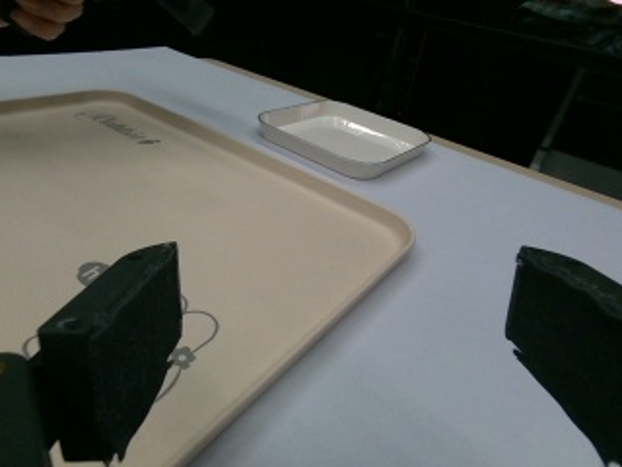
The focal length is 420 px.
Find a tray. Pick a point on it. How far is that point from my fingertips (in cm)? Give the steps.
Where the fingertips would meet: at (335, 257), depth ≈ 11.2 cm
Tray: at (358, 143), depth ≈ 46.7 cm
Forward = object depth - fingertip depth = 46.7 - 11.2 = 35.5 cm
Right of the fingertips ≈ 5.3 cm
Down from the fingertips ≈ -10.6 cm
Straight-line distance = √(forward² + right² + down²) = √(35.5² + 5.3² + (-10.6)²) = 37.4 cm
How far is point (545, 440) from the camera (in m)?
0.189
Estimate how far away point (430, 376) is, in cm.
21.1
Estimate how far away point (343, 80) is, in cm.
170.4
